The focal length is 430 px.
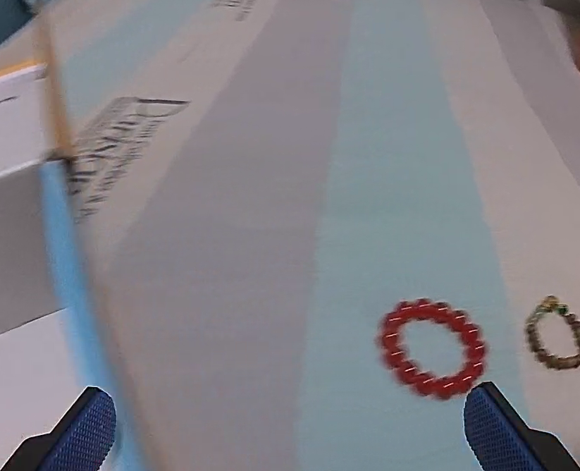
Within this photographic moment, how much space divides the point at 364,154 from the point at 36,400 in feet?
1.186

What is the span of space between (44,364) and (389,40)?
678 millimetres

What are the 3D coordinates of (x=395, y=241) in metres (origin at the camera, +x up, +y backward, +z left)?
(-0.004, -0.339, -0.083)

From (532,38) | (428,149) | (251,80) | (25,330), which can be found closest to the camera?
(25,330)

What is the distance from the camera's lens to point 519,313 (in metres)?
0.291

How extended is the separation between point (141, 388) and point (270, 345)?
0.285 ft

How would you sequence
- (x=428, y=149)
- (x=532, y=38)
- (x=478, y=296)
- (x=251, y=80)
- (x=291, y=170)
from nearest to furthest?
(x=478, y=296), (x=291, y=170), (x=428, y=149), (x=251, y=80), (x=532, y=38)

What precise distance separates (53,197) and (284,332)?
164 millimetres

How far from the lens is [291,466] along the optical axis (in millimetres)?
215

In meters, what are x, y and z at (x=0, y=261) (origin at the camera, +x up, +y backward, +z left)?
(-0.012, -0.227, 0.180)

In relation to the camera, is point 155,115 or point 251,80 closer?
point 155,115

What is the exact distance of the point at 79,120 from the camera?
471 mm

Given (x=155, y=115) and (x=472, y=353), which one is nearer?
(x=472, y=353)

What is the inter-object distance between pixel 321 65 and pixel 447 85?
0.181 metres

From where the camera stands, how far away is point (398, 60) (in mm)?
616

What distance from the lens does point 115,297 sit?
0.290 metres

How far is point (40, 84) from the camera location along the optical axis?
38.3cm

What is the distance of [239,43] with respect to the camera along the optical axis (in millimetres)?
644

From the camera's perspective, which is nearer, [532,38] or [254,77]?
[254,77]

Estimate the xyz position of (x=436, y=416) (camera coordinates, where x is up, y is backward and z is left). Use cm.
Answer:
(-10.8, -23.6, -9.0)

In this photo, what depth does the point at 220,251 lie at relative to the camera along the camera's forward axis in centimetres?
32.5

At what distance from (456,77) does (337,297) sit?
1.526 ft

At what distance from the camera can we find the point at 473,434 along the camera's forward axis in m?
0.098
